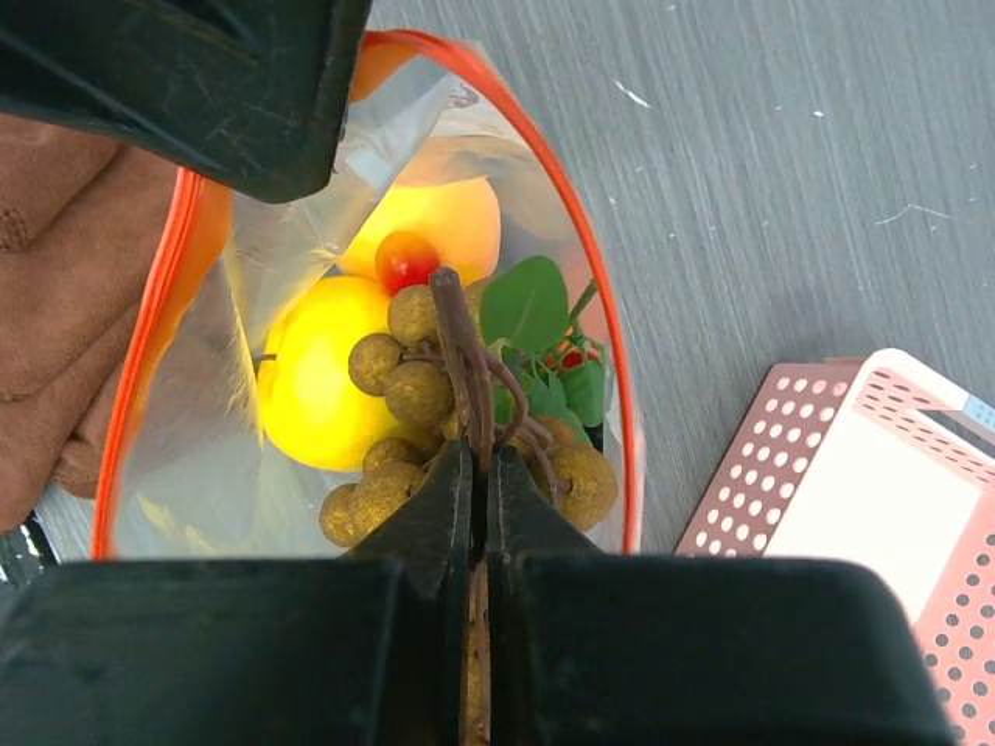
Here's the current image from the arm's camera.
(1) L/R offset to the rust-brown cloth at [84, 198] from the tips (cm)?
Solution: left by 17.4 cm
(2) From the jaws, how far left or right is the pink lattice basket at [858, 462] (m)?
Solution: right by 0.243 m
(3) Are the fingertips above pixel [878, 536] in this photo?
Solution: yes
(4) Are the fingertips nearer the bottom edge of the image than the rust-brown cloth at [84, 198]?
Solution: yes
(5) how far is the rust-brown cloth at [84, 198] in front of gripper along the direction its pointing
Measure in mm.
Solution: 148 mm
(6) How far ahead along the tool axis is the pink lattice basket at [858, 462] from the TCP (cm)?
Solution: 13.0 cm
